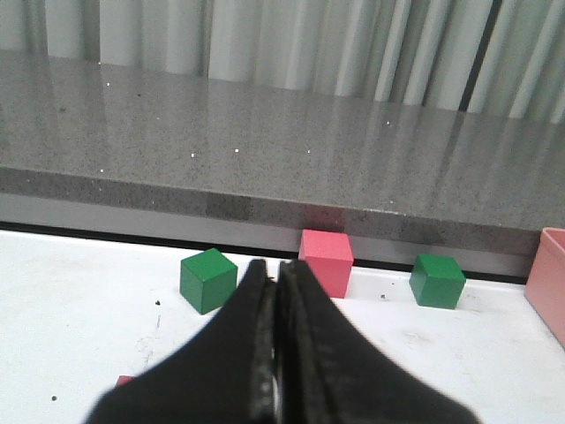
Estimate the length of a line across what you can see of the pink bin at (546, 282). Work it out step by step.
Physical span ≈ 11.8 cm
Edges: (545, 228), (545, 321)
Span in pixels = 321 - 228 = 93 px
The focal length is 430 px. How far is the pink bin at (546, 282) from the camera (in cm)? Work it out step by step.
Distance from the camera = focal length · physical span / span in pixels = 430 · 11.8 / 93 = 54.6 cm
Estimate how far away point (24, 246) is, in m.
0.562
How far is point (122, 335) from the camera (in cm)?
45.4
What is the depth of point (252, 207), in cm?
57.3
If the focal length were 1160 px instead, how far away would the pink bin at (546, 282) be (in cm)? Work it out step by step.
Distance from the camera = focal length · physical span / span in pixels = 1160 · 11.8 / 93 = 147.2 cm
